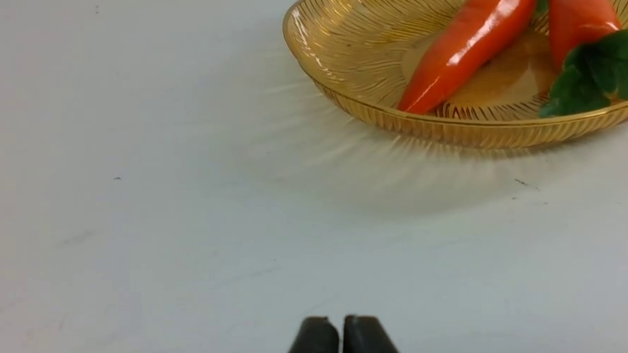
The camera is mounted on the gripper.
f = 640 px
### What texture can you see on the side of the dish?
Its side has fine ridges running around it.

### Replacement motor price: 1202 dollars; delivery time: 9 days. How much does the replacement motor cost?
The replacement motor costs 1202 dollars.

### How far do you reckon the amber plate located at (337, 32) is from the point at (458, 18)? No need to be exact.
Around 8 cm.

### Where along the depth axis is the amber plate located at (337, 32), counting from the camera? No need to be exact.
Around 43 cm.

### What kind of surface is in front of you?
A plain, pale tabletop with small marks

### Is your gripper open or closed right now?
It looks almost closed, with just a narrow gap between the two dark fingertips.

